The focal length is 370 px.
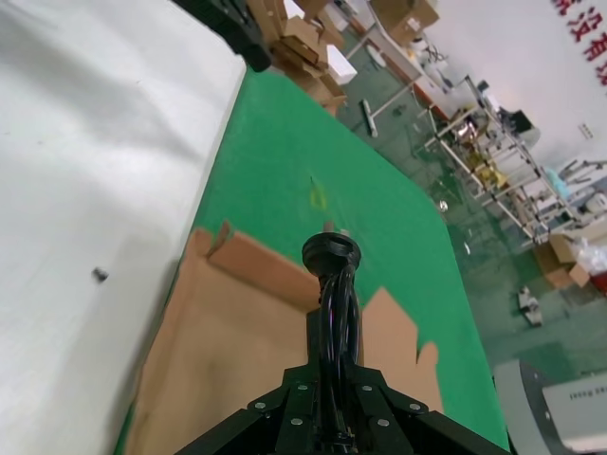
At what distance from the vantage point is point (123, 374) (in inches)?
11.10

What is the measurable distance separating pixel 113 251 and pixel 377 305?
297mm

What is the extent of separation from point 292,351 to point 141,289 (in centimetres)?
16.8

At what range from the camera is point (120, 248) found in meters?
0.334

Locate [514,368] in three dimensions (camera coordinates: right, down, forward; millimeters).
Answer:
(1176, 781, 2072)

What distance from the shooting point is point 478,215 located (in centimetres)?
425.3

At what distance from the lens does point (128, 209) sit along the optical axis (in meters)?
0.360

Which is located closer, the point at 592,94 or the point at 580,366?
the point at 580,366

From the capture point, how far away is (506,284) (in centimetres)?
363.5

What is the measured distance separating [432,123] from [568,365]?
3213 mm

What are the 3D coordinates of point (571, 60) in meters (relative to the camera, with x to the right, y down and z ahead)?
(3.129, -1.998, 4.323)

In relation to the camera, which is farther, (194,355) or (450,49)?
(450,49)

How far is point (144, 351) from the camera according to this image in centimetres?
30.2

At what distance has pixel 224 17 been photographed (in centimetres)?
34.8

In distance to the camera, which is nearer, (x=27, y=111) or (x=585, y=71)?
(x=27, y=111)

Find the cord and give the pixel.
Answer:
(335,279)

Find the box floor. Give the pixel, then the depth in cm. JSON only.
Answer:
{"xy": [228, 351], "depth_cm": 34.6}

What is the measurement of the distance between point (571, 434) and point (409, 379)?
6.727 ft

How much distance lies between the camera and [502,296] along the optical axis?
340.3 cm
